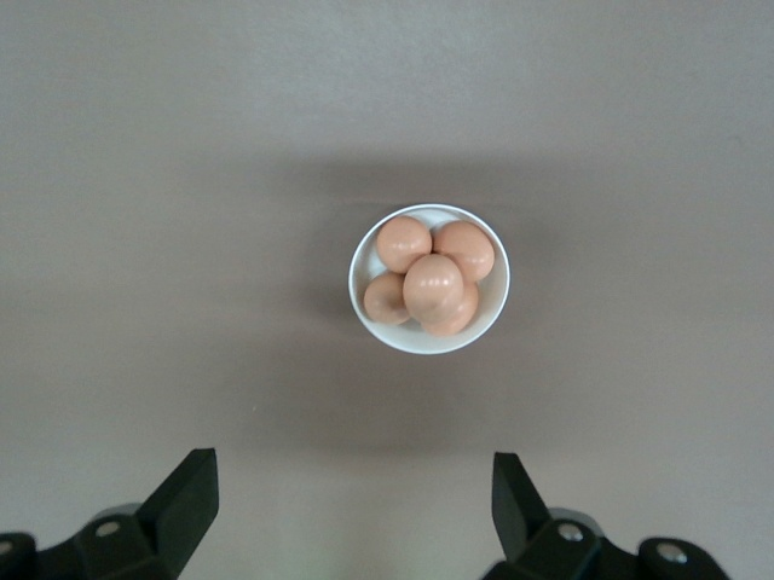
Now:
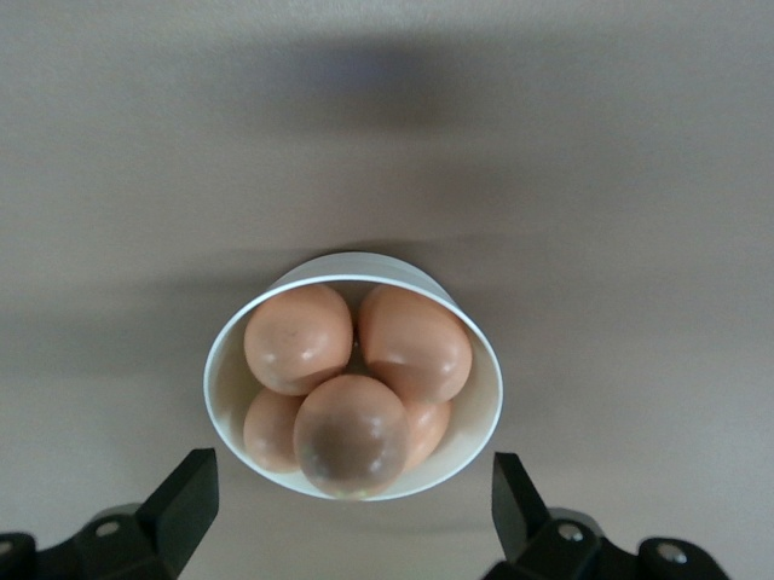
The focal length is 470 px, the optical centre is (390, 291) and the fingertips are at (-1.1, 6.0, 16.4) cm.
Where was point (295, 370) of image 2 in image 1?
[405, 252]
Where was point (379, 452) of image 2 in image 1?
[447, 293]
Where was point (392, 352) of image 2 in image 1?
[454, 250]
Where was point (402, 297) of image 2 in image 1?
[459, 224]
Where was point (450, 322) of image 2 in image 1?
[484, 237]
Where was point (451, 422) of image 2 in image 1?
[479, 307]
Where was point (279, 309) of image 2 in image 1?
[398, 224]
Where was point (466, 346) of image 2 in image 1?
[491, 252]
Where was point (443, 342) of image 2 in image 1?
[480, 246]
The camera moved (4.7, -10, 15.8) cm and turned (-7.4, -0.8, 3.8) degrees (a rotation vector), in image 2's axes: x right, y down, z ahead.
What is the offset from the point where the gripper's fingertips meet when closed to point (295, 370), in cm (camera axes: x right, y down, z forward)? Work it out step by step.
Same point in image 1: (405, 252)
Lens distortion: small
Without the rotation = (405, 252) rotated by (7.4, 0.8, -3.8) degrees = (407, 189)
Disparity in y = 189 - 370 = -181 px
Pixels from centre = 189 - 291 = -102 px
Depth = (focal length × move down - pixels from centre × move ahead) / disparity = (470 × (-10) - (-102) × 15.8) / (-181) = (-4700 - (-1611.6)) / (-181) = -3088.4 / (-181) = 17.1 cm
Right of the camera = (x - centre x) × depth / focal length = (295 - 390) × 17.1 / 470 = -3.5 cm
Down from the camera = (y - centre y) × depth / focal length = (370 - 291) × 17.1 / 470 = 2.9 cm
Offset = (right, down, depth) - fingertips = (-3.5, 2.9, 17.1) - (-1.1, 6.0, 16.4) = (-2.4, -3.1, 0.7) cm
Between the fingers? no
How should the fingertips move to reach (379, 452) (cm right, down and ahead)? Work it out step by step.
Same point in image 1: (447, 293)
Lens distortion: small
Without the rotation = (447, 293) rotated by (7.4, 0.8, -3.8) degrees = (452, 228)
Disparity in y = 228 - 452 = -224 px
Pixels from centre = 228 - 291 = -63 px
Depth = (focal length × move down - pixels from centre × move ahead) / disparity = (470 × (-10) - (-63) × 15.8) / (-224) = (-4700 - (-995.4)) / (-224) = -3704.6 / (-224) = 16.5 cm
Right of the camera = (x - centre x) × depth / focal length = (379 - 390) × 16.5 / 470 = -0.4 cm
Down from the camera = (y - centre y) × depth / focal length = (452 - 291) × 16.5 / 470 = 5.7 cm
Offset = (right, down, depth) - fingertips = (-0.4, 5.7, 16.5) - (-1.1, 6.0, 16.4) = (0.7, -0.3, 0.1) cm
Between the fingers? yes
